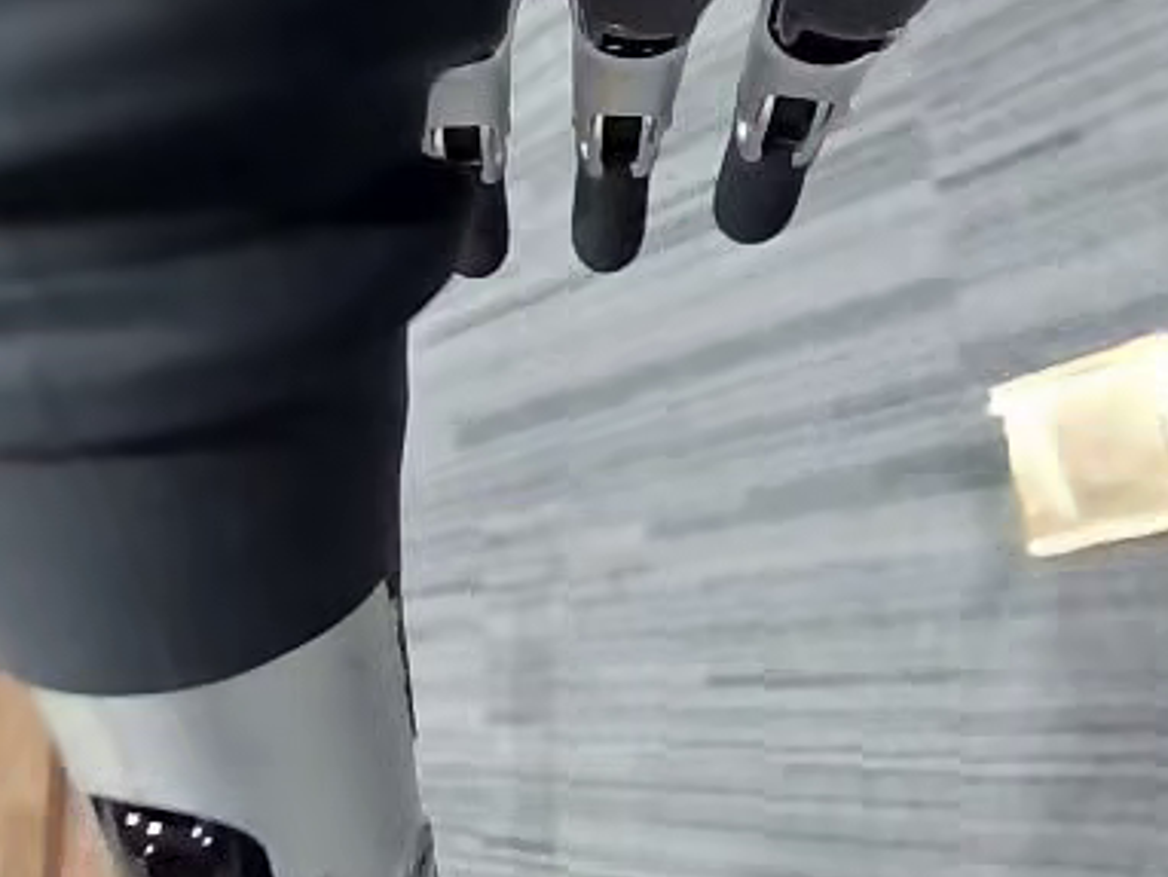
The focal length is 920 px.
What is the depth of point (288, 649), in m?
0.06
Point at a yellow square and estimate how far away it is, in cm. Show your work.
Pixel: (1114, 447)
Edge pixels: (1088, 355), (1137, 535)
Size in the image = sqrt((1137 - 1088)**2 + (535 - 355)**2) = 187 px
Physical size ~ 11.1 cm
Depth = focal length * physical size / size in the image = 920 * 11.1 / 187 = 54.6 cm
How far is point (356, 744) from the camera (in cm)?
6.9
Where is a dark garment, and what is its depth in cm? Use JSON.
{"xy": [35, 13], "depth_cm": 4.6}
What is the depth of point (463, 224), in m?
0.07
